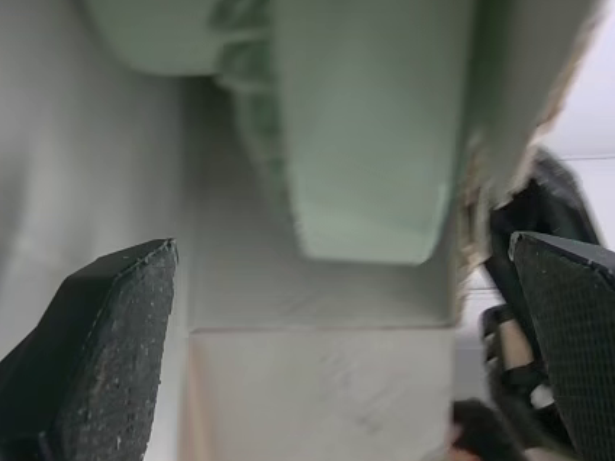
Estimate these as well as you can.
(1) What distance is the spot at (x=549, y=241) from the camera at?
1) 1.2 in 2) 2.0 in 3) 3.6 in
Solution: 3
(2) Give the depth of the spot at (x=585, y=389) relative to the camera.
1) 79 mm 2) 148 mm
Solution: 1
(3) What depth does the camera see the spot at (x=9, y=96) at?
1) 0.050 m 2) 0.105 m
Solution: 2
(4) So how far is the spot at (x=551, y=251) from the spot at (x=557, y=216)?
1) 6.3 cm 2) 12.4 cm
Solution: 1
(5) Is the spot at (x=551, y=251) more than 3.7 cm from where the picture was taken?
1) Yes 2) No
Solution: 1
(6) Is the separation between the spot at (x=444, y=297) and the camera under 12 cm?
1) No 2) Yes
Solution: 1
